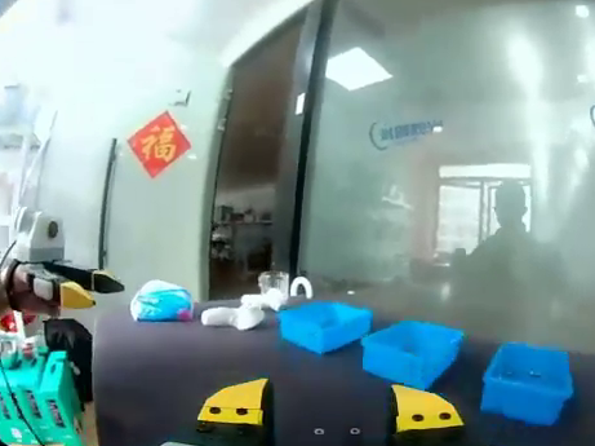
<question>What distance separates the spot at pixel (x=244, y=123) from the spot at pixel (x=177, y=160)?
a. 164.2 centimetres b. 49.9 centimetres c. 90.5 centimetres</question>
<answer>b</answer>
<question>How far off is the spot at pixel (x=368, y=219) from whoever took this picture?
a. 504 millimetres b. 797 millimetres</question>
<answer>b</answer>
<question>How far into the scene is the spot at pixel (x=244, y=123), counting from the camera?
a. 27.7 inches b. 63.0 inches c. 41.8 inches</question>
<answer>b</answer>
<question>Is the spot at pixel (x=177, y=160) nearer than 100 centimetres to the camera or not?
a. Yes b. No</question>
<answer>b</answer>
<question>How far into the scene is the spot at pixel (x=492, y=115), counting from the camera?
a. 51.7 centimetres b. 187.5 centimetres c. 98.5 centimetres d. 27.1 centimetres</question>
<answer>a</answer>
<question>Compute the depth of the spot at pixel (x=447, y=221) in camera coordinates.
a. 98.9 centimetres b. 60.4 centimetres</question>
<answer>b</answer>
